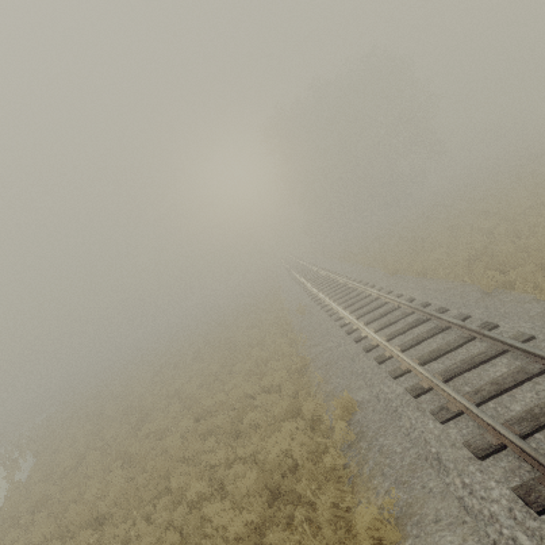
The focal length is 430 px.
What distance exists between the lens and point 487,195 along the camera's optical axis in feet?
98.8

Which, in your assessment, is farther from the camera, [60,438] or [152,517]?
[60,438]

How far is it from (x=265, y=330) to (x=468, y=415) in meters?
17.2

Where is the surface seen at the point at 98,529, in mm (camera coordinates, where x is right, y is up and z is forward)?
(-4669, -6749, 11384)

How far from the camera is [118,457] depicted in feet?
50.6

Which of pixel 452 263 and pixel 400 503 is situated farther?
pixel 452 263

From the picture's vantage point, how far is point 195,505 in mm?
9956

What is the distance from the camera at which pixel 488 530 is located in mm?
5649

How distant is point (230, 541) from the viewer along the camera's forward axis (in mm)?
8082

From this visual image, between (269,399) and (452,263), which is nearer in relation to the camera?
(269,399)

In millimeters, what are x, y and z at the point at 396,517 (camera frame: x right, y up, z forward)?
(1659, -3388, 6659)

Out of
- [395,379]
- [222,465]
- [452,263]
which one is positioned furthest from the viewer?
[452,263]

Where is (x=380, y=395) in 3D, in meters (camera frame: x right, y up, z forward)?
(2.25, -2.63, 10.10)

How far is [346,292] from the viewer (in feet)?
70.7

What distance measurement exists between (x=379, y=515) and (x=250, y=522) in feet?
11.6

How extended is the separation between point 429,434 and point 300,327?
504 inches

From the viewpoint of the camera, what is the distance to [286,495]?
885 cm

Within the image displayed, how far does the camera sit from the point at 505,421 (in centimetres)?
707

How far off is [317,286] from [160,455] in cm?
1631

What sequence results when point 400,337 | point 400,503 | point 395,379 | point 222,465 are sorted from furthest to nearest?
point 400,337 → point 222,465 → point 395,379 → point 400,503
